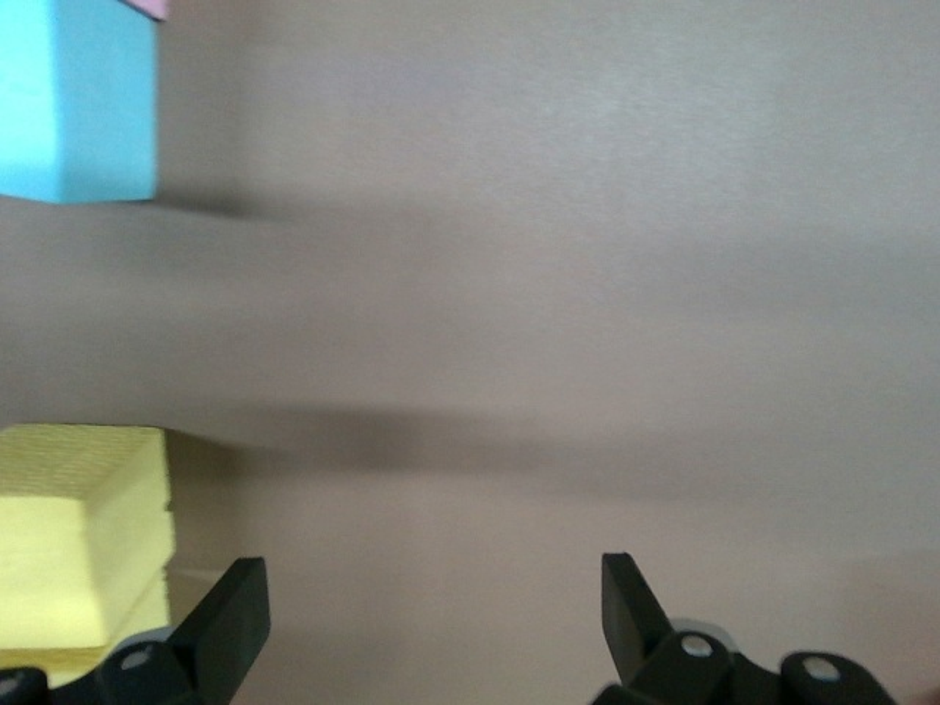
whats the distance gripper tips -> the blue block at (77,58)
Options: 27.6 cm | 11.1 cm | 17.5 cm | 7.0 cm
17.5 cm
